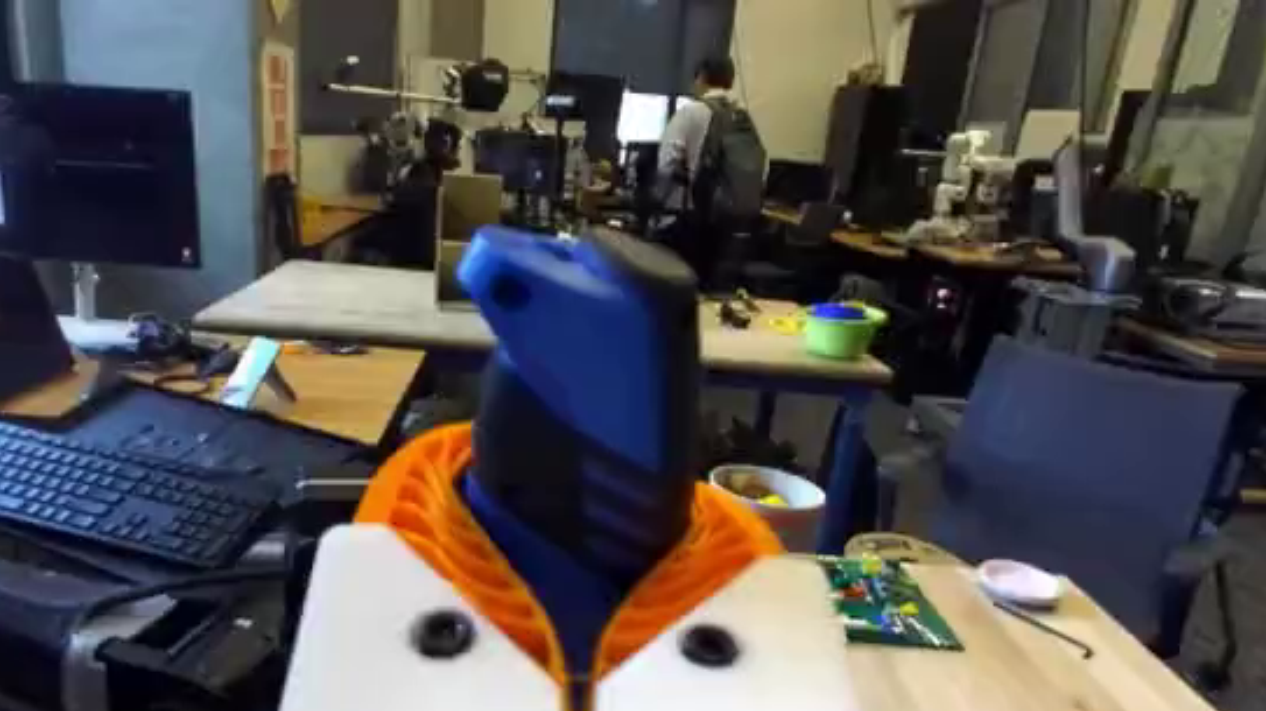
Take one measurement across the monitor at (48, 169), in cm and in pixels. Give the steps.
Physical size ≈ 30.1 cm
Edge pixels: (44, 258), (52, 85)
Size in the image = √((52 - 44)² + (258 - 85)²) = 173 px
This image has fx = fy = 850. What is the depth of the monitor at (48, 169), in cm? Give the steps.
Distance = focal length × physical size / size in the image = 850 × 30.1 / 173 = 147.9 cm
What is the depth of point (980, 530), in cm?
169.0
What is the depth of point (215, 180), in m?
2.695
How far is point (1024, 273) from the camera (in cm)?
360.2
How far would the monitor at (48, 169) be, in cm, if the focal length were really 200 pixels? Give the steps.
Distance = focal length × physical size / size in the image = 200 × 30.1 / 173 = 34.8 cm
